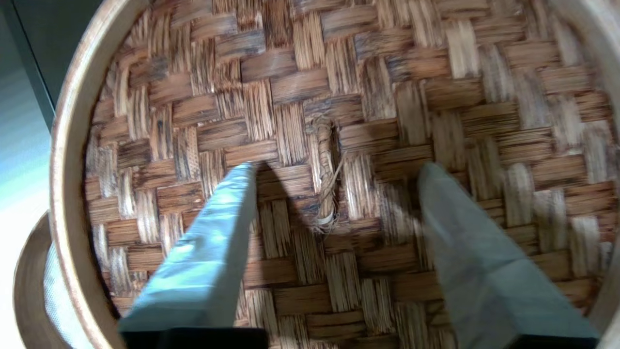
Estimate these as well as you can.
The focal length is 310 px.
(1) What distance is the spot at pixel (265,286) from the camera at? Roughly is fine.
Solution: Around 14 centimeters.
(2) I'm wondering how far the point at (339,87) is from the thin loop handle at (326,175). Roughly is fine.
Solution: 4 centimeters
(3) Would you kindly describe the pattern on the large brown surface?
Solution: It has a basket-weave pattern of flat strips crossing over and under each other.
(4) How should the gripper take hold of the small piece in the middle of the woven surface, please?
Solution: Close the fingers gently on its two sides and lift slowly, so the fibres don't fray further.
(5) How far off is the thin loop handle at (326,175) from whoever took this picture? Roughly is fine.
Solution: Estimated at 14 centimeters.
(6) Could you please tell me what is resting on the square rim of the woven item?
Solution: The rim is actually curved, not square.
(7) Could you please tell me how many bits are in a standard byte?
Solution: Eight bits.
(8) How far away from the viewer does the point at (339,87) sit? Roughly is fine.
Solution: 14 centimeters or so.
